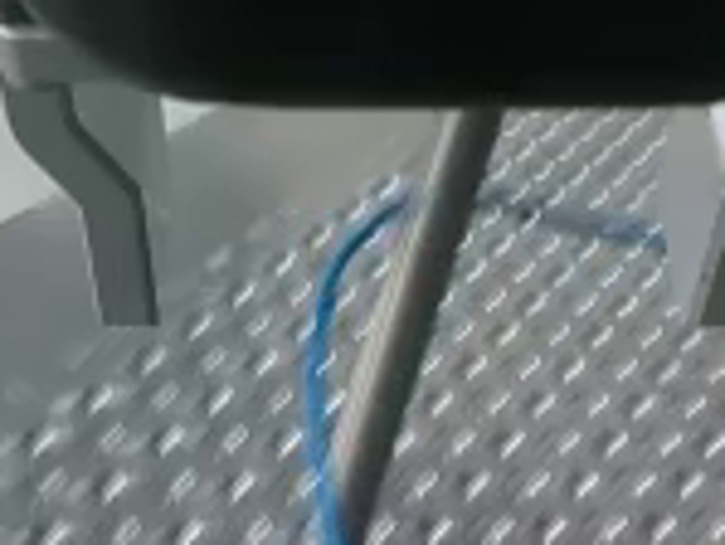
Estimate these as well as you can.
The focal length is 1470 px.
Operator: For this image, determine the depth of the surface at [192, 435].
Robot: 33.5 centimeters from the camera.
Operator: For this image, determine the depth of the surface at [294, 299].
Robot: 39.0 centimeters from the camera.
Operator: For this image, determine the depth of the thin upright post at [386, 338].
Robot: 26.8 centimeters from the camera.
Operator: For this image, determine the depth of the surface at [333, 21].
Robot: 8.6 centimeters from the camera.
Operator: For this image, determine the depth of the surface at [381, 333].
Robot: 26.8 centimeters from the camera.
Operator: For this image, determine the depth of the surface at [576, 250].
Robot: 44.2 centimeters from the camera.
